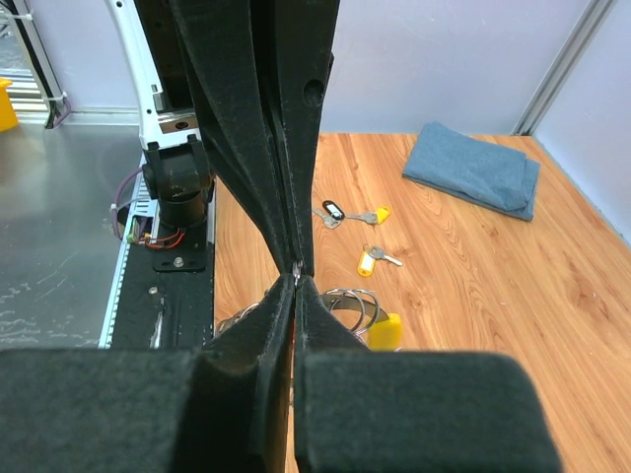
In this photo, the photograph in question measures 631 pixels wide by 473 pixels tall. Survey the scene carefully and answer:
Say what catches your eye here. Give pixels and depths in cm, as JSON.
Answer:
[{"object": "black tag", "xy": [333, 210], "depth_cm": 64.0}]

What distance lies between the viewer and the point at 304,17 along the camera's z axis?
0.116 meters

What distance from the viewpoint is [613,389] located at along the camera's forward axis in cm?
48.8

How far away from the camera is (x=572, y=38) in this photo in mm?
775

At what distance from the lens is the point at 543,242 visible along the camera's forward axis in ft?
2.147

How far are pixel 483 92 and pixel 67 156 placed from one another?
845 mm

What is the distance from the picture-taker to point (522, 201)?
677 millimetres

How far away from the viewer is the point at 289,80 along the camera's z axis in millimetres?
127

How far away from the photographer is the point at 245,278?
0.535 m

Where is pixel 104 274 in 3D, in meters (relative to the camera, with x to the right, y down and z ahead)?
(-0.279, 0.054, 0.510)

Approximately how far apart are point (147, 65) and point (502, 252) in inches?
22.73

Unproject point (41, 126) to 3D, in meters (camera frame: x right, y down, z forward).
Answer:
(-0.499, -0.198, 0.700)

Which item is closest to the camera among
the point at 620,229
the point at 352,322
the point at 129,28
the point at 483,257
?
the point at 129,28

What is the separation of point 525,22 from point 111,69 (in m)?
0.796

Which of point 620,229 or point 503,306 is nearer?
point 503,306

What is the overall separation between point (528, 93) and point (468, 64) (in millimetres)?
184

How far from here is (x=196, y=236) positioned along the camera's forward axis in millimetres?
565

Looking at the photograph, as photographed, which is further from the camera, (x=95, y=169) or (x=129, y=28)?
(x=95, y=169)
